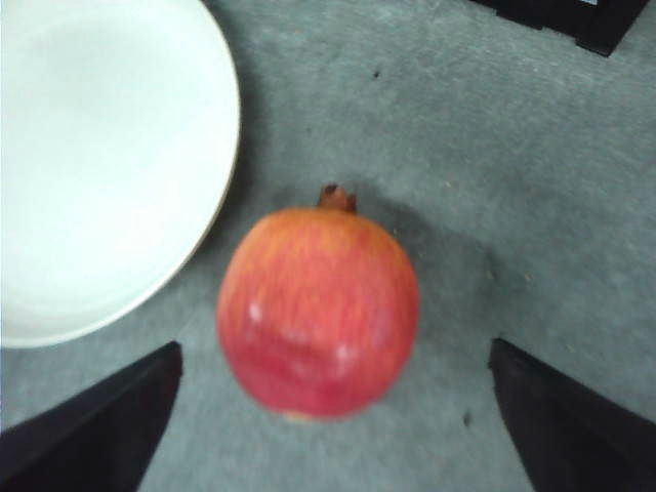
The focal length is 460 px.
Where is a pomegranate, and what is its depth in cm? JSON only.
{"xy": [318, 304], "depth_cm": 14.4}
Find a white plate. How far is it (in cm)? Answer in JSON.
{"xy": [121, 97], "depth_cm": 25.1}
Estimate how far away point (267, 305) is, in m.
0.146
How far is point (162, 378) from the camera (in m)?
0.109
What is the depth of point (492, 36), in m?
0.226
